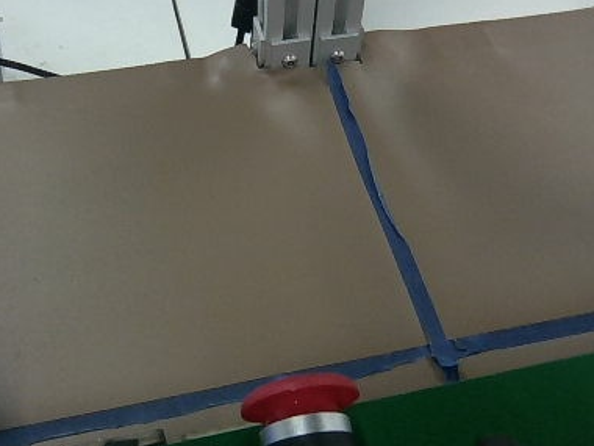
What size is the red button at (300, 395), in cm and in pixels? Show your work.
Actual size ≈ 4.2 cm
Endpoints: (241, 407), (356, 385)
Apparent size = √((356 - 241)² + (407 - 385)²) = 117 px
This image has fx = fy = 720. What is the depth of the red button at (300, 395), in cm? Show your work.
Distance from the camera = focal length × actual size / apparent size = 720 × 4.2 / 117 = 25.8 cm
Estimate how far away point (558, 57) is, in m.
0.487
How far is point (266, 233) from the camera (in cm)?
39.1
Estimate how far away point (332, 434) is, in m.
0.237
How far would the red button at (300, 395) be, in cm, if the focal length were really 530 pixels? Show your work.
Distance from the camera = focal length × actual size / apparent size = 530 × 4.2 / 117 = 19.0 cm
